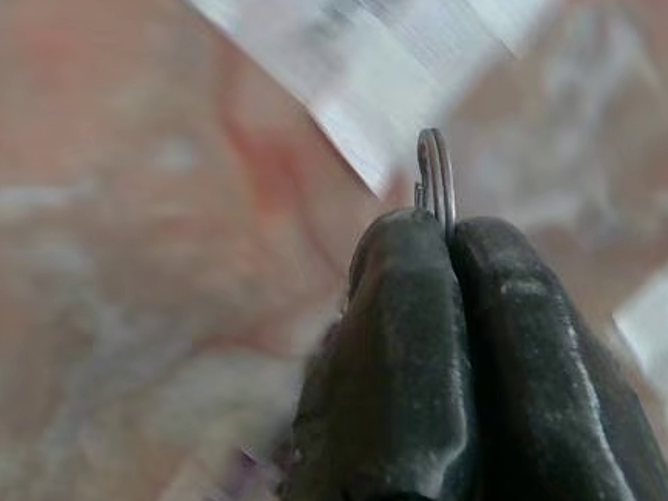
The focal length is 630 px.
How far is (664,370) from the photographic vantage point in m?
0.268

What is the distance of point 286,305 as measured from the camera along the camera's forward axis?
21.9 centimetres

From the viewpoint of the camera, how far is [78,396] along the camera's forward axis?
0.221 m

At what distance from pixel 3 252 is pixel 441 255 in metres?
0.163

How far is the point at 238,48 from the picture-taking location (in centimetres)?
17.8

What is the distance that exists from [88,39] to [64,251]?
0.213ft

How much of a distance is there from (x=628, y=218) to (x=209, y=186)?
6.08 inches

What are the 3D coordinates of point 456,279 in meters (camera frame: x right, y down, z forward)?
(0.014, 0.003, 0.072)

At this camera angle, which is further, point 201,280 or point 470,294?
point 201,280

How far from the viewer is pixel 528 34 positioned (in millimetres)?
189

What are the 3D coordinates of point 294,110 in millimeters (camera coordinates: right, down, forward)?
(-12, -43, 189)

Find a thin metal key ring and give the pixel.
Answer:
[436, 169]

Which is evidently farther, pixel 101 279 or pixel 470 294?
pixel 101 279

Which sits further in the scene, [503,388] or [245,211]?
[245,211]

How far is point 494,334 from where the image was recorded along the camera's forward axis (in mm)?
63

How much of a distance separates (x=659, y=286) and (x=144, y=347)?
200 mm

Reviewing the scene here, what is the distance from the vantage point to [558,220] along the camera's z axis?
0.730 feet

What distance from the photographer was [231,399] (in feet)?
0.764
